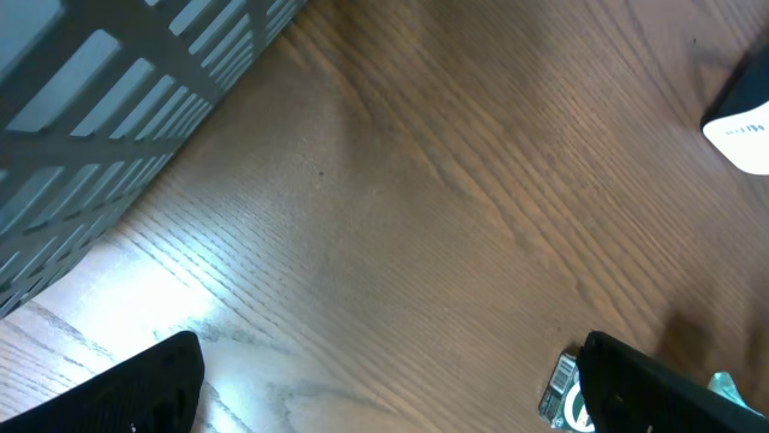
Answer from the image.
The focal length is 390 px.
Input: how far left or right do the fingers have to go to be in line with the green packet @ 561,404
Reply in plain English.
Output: To be in line with the green packet @ 561,404, the fingertips should slide 161 millimeters to the right.
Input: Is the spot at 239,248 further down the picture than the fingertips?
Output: No.
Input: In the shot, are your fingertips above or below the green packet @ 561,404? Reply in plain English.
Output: In the shot, the fingertips are above the green packet @ 561,404.
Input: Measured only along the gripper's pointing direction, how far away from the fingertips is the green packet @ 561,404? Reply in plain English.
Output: The axial distance from the jaws to the green packet @ 561,404 is 174 millimeters.
